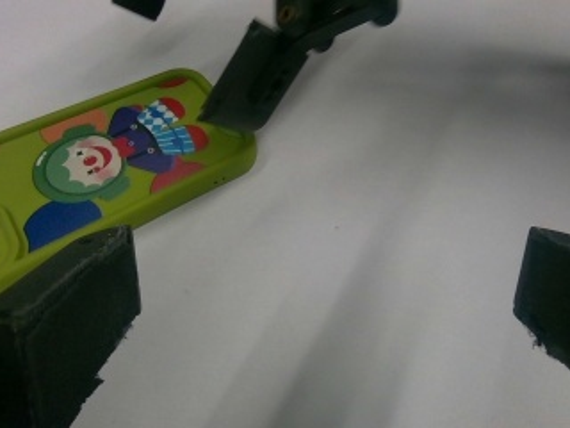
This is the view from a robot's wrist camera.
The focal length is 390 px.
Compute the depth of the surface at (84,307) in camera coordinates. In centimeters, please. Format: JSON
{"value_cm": 6.8}
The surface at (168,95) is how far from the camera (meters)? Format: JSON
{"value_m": 0.205}
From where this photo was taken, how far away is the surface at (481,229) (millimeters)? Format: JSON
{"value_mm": 190}
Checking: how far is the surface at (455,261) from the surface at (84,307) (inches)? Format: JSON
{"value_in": 6.3}
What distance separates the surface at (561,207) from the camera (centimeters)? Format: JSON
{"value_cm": 20.2}
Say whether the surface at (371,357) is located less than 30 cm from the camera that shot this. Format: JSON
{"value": true}
